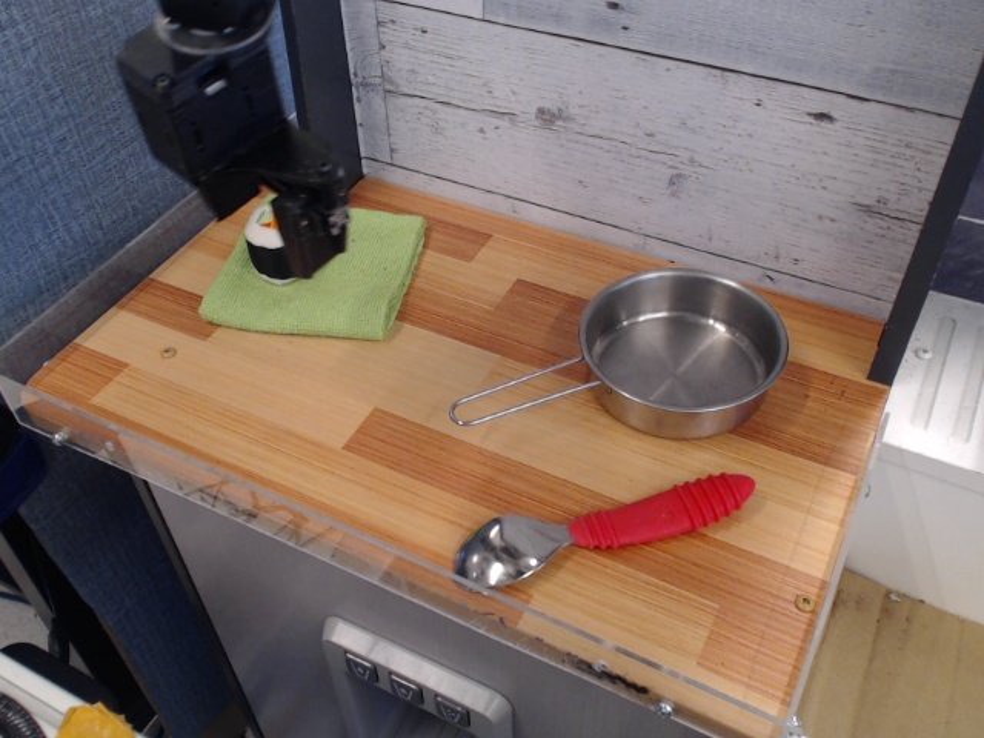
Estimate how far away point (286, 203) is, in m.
0.357
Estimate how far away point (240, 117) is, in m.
0.342
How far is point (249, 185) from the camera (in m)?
0.425
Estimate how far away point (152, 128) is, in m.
0.336
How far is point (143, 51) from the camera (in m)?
0.318
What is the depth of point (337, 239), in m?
0.399
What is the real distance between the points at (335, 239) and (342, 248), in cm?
0.5
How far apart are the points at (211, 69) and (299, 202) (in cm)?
5.8
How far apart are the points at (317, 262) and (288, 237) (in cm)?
2.9
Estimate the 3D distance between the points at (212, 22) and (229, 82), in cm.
2.2
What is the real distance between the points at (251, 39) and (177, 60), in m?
0.026
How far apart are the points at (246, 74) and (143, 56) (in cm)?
3.5
